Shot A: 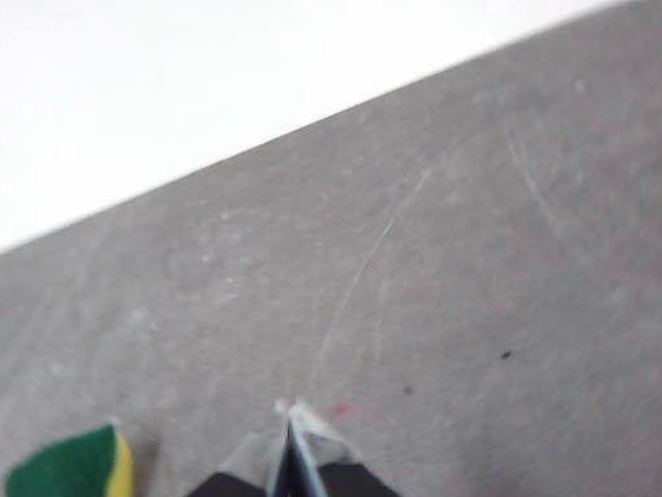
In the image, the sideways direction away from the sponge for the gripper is right.
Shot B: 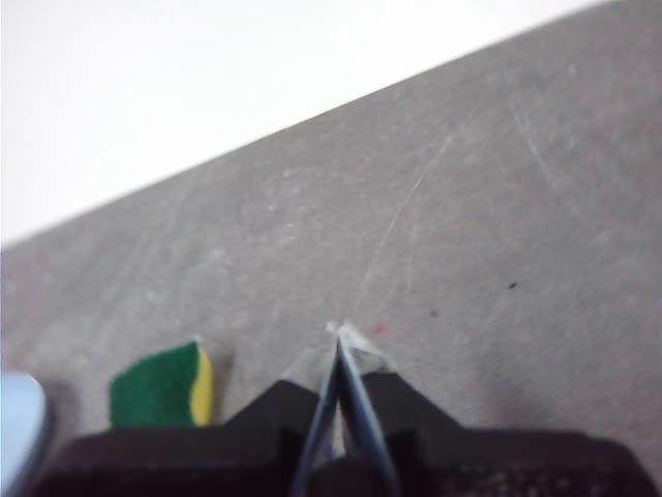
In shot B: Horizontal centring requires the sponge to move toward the right.
